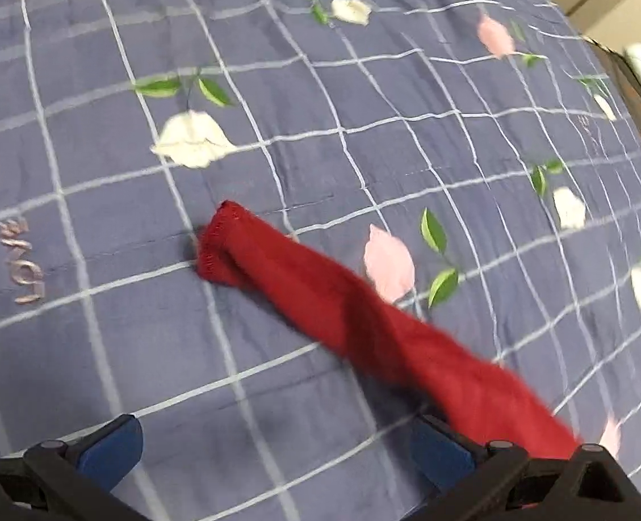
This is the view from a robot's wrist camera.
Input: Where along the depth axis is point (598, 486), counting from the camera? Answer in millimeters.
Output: 72 mm
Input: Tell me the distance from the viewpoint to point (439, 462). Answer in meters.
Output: 0.111 m
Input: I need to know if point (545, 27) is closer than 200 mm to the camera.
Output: no
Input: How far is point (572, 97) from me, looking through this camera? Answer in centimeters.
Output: 44.9 cm
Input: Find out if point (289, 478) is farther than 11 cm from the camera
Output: yes
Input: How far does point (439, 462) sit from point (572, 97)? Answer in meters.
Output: 0.528 m
